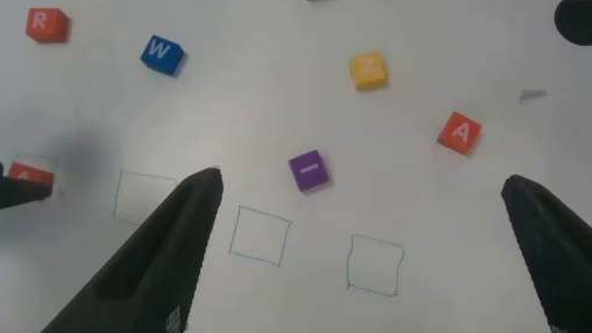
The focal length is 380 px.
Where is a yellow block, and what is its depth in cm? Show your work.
Location: (367, 67)
Edge pixels: (364, 54), (372, 88)
Span in pixels = sqrt((372 - 364)**2 + (88 - 54)**2) = 35 px
Real span ~ 3.3 cm
Depth = focal length * real span / span in pixels = 380 * 3.3 / 35 = 35.8 cm
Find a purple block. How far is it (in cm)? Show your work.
Location: (307, 166)
Edge pixels: (303, 154), (315, 186)
Span in pixels = sqrt((315 - 303)**2 + (186 - 154)**2) = 34 px
Real span ~ 3.2 cm
Depth = focal length * real span / span in pixels = 380 * 3.2 / 34 = 35.8 cm
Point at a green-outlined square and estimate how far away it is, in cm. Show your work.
Location: (260, 230)
Edge pixels: (234, 229), (285, 243)
Span in pixels = sqrt((285 - 234)**2 + (243 - 229)**2) = 53 px
Real span ~ 5.1 cm
Depth = focal length * real span / span in pixels = 380 * 5.1 / 53 = 36.6 cm
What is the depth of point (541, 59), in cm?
39.1
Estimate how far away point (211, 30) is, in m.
0.398
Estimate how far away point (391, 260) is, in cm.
35.9
